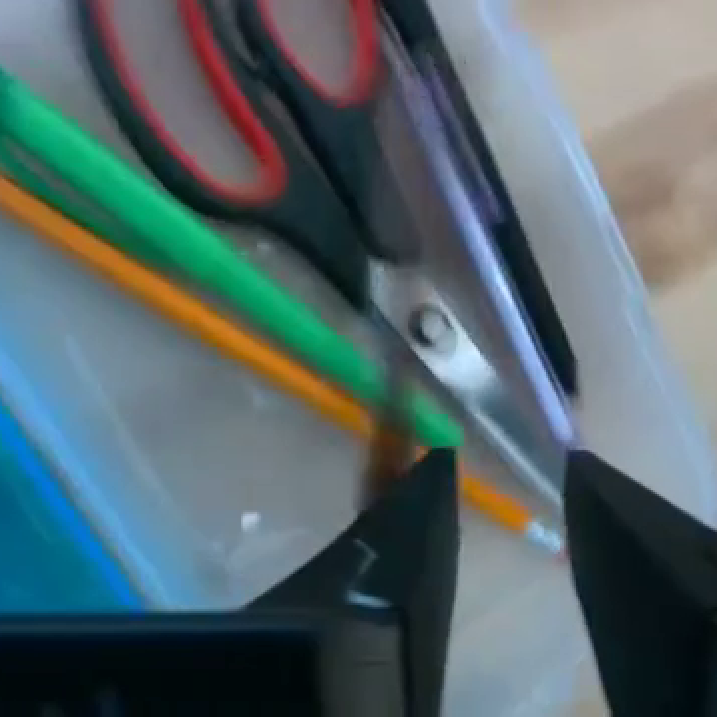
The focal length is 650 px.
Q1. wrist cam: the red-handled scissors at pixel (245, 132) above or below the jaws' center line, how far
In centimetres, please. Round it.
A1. 6 cm up.

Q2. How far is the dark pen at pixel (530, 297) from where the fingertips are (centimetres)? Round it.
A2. 11 cm.

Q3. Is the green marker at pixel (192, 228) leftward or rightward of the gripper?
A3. Left.

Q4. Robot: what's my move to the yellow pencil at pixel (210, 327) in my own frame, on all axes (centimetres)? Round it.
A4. 7 cm to the left, 1 cm up, 7 cm forward.

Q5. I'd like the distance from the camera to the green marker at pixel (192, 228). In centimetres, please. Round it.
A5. 17 cm.

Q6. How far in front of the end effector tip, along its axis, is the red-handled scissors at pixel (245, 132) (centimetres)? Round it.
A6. 9 cm.

